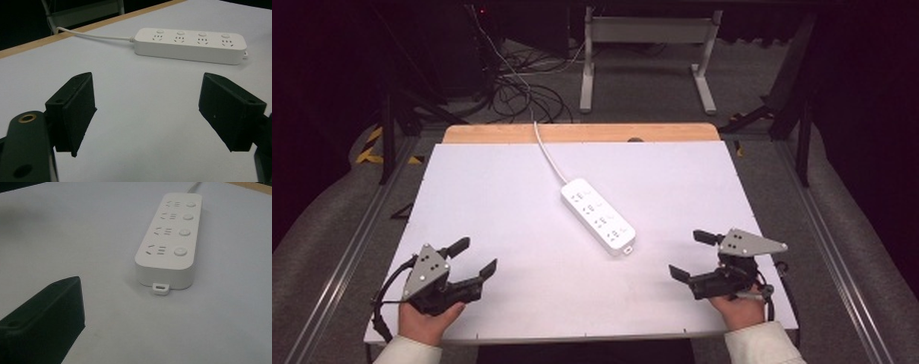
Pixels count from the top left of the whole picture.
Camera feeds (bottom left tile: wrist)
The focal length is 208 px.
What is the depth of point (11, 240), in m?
0.330
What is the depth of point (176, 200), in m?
0.346
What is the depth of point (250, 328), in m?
0.199
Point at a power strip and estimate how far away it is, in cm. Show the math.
Location: (168, 242)
Edges: (143, 239), (196, 246)
Span in the image = sqrt((196 - 143)**2 + (246 - 239)**2) = 53 px
Actual span ~ 6.6 cm
Distance = focal length * actual span / span in the image = 208 * 6.6 / 53 = 25.9 cm
